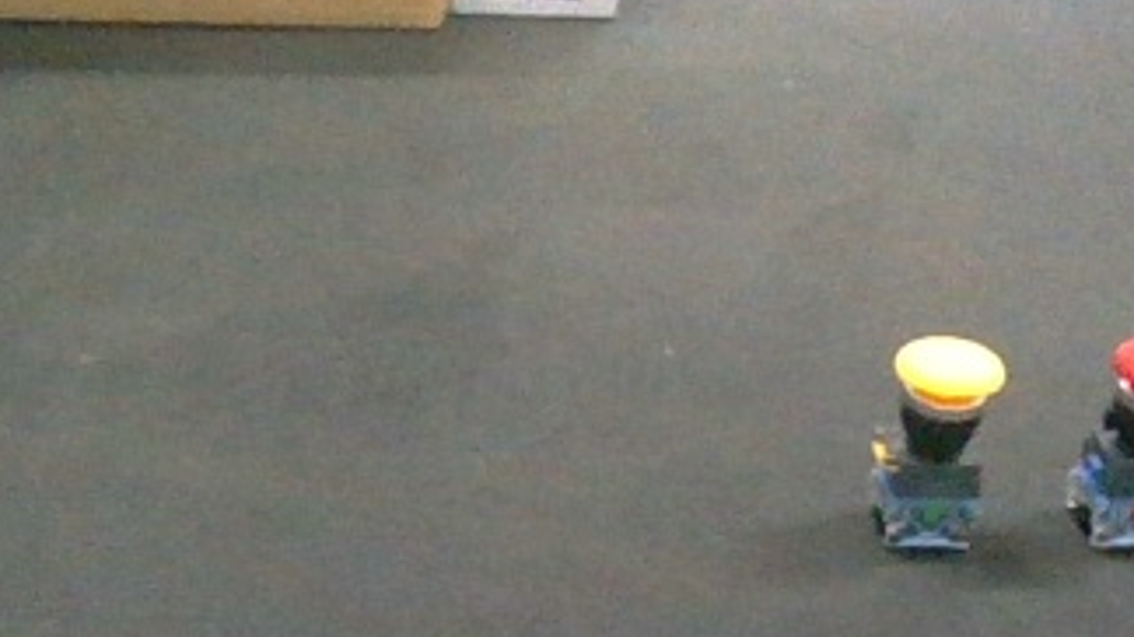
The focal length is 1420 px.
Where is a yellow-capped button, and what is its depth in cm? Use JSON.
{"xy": [950, 372], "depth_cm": 51.2}
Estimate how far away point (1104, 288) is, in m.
0.76
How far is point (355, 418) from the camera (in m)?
0.64
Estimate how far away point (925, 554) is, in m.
0.55
